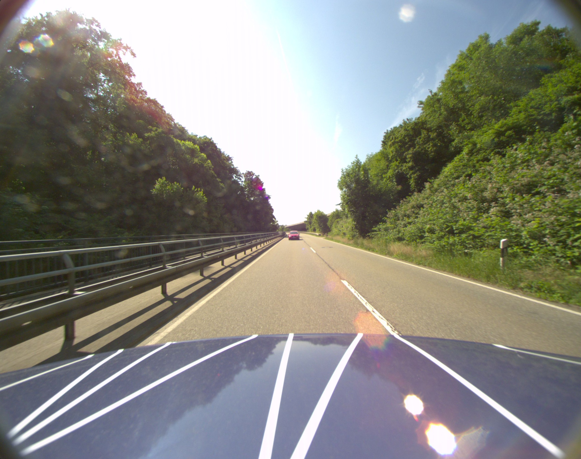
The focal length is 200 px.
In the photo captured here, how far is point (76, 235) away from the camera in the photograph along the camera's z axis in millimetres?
14139

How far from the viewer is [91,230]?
1475 cm

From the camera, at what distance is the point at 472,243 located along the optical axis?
8379 mm

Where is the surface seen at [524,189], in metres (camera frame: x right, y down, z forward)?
(9.17, -1.66, 8.04)

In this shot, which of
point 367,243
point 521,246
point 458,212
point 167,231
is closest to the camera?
point 521,246

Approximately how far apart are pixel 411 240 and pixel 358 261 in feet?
11.4

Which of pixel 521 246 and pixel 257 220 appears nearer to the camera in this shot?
pixel 521 246

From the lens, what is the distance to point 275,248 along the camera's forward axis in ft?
61.5

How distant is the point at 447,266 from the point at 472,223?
341cm

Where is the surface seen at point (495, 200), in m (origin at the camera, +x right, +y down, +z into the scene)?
(8.81, -1.37, 8.82)

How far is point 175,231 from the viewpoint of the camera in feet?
67.1

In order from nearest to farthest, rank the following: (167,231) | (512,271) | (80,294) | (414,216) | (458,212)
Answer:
(80,294), (512,271), (458,212), (414,216), (167,231)

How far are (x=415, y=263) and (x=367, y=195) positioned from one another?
454 inches

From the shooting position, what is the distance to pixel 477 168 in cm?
1154

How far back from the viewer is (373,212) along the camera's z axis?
60.6 ft

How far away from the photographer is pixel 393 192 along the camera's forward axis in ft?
62.4

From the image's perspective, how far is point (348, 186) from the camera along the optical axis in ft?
69.7

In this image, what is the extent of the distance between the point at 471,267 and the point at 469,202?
6.24m

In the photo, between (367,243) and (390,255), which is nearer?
(390,255)

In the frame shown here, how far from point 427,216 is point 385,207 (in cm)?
643

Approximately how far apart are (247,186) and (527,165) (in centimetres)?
5366

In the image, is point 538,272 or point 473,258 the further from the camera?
point 473,258

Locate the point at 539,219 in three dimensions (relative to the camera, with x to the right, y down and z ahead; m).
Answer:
(7.82, -0.39, 6.44)
